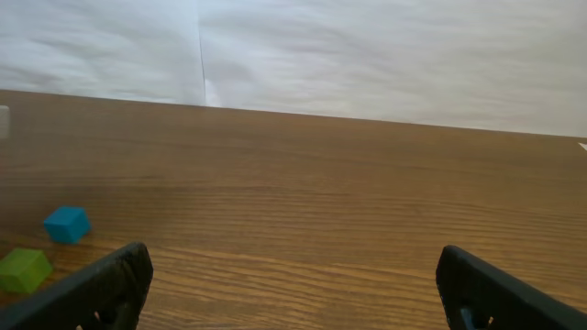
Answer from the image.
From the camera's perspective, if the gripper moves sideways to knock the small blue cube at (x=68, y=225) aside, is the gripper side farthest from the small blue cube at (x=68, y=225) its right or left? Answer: Right
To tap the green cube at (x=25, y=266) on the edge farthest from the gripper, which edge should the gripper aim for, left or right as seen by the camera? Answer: Left
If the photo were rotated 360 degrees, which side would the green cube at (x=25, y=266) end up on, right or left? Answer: Left
